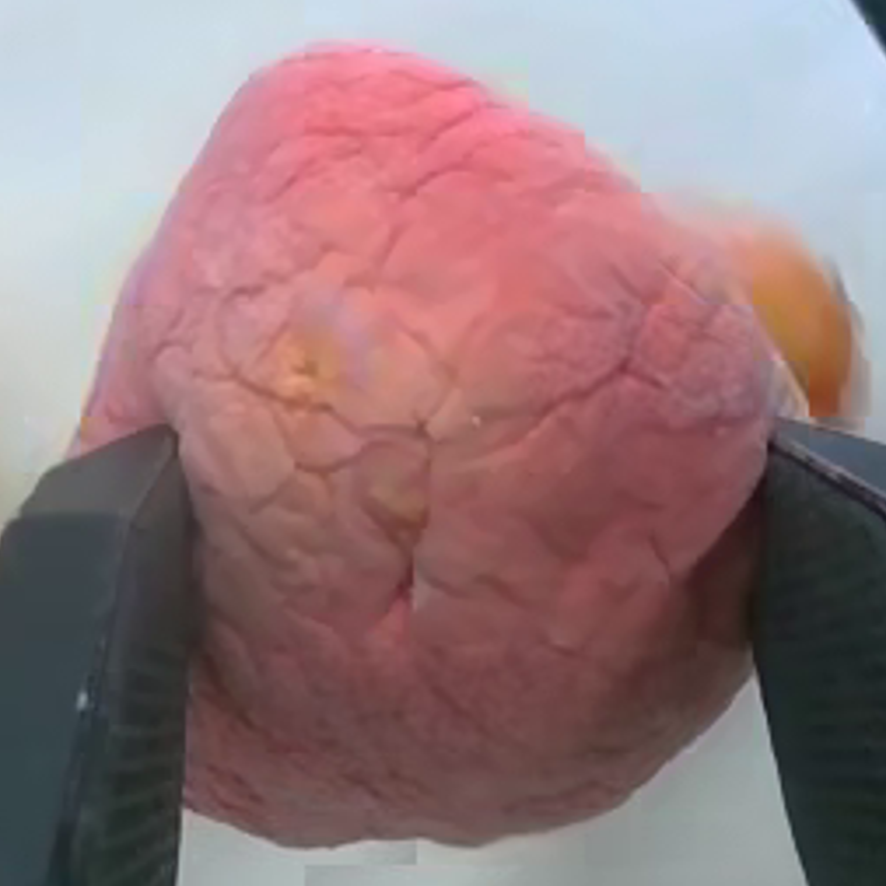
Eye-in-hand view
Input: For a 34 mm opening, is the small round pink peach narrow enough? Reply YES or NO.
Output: NO
